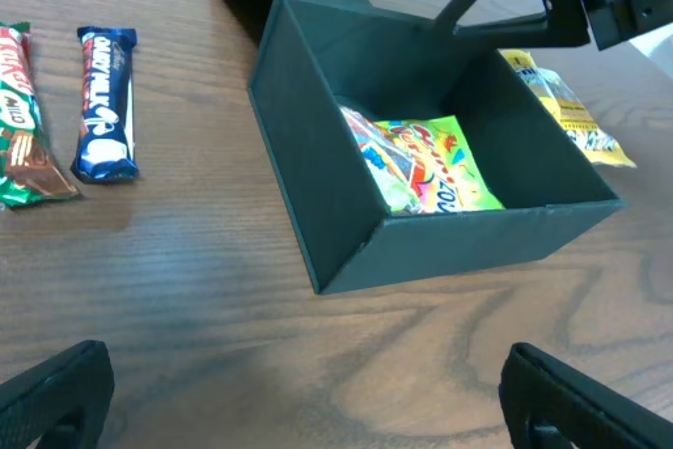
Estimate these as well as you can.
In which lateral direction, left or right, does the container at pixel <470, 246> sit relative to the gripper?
Right.
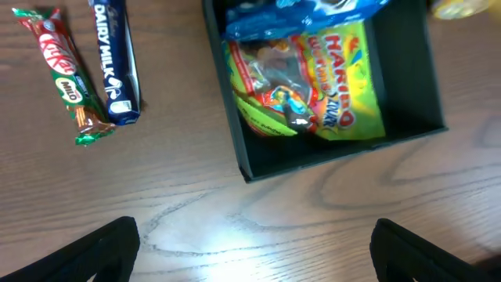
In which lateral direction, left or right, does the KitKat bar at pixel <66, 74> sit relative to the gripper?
Left.
